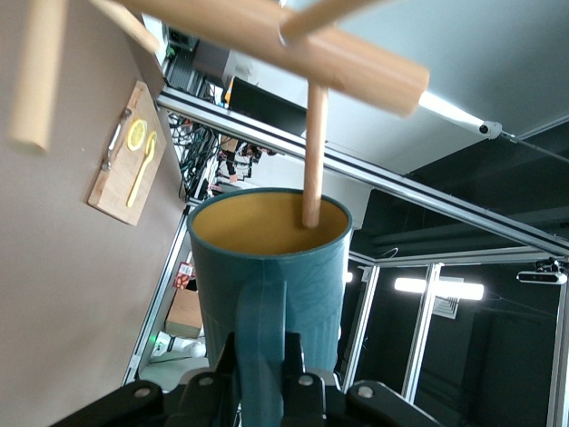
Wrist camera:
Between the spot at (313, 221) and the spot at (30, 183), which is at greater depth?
The spot at (30, 183)
